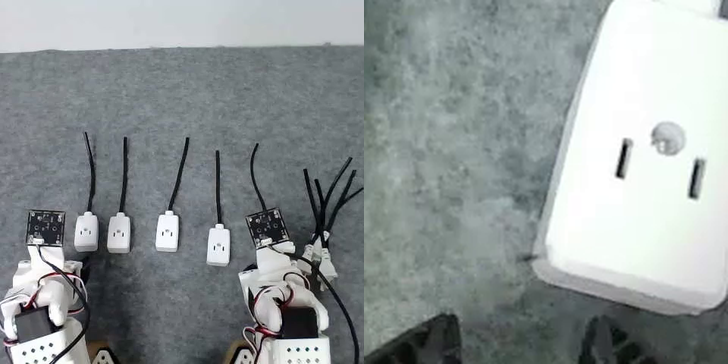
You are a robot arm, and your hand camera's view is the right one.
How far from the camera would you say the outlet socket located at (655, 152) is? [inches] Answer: 4.9 inches
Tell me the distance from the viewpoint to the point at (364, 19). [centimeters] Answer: 14.3 centimeters
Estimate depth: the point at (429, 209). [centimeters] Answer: 14.0 centimeters
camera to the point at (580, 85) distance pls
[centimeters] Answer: 13.6 centimeters
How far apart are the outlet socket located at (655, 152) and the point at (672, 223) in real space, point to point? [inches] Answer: 0.5 inches
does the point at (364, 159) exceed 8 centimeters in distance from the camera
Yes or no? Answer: yes
